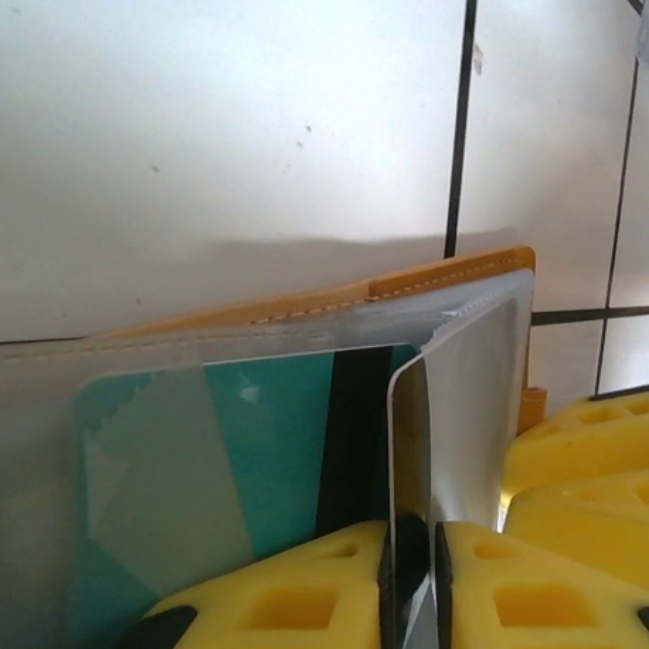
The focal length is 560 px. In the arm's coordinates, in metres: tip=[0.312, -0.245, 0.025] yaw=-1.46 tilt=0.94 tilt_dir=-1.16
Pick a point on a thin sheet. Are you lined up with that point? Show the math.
Thin sheet: at (410, 442)
Where the gripper would land if lowered straight down: (416, 547)
Gap right in the image: about -0.005 m
Gap up in the image: about 0.021 m
Image right, in the arm's axes = (cos(yaw), sin(yaw)) = (cos(-1.46), sin(-1.46)) = (0.111, -0.994)
Image up, in the arm's axes = (-sin(yaw), cos(yaw)) = (0.994, 0.111)
Move = gap right * image right + gap up * image up = -0.005 * (0.111, -0.994) + 0.021 * (0.994, 0.111) = (0.020, 0.007) m
Target = tip + move = (0.312, -0.245) + (0.020, 0.007) = (0.332, -0.238) m
Distance to move = sqrt(0.020^2 + 0.007^2) = 0.021 m
Lined up (within 0.02 m)? 0.021 >= 0.02, so no
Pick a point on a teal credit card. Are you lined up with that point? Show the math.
Teal credit card: at (156, 468)
Where the gripper would land if lowered straight down: (416, 547)
Gap right in the image: about -0.037 m
Gap up in the image: about 0.024 m
Image right, in the arm's axes = (cos(yaw), sin(yaw)) = (cos(-1.46), sin(-1.46)) = (0.111, -0.994)
Image up, in the arm's axes = (-sin(yaw), cos(yaw)) = (0.994, 0.111)
Move = gap right * image right + gap up * image up = -0.037 * (0.111, -0.994) + 0.024 * (0.994, 0.111) = (0.020, 0.039) m
Target = tip + move = (0.312, -0.245) + (0.020, 0.039) = (0.332, -0.206) m
Distance to move = sqrt(0.020^2 + 0.039^2) = 0.044 m
Lined up (within 0.02 m)? 0.044 >= 0.02, so no
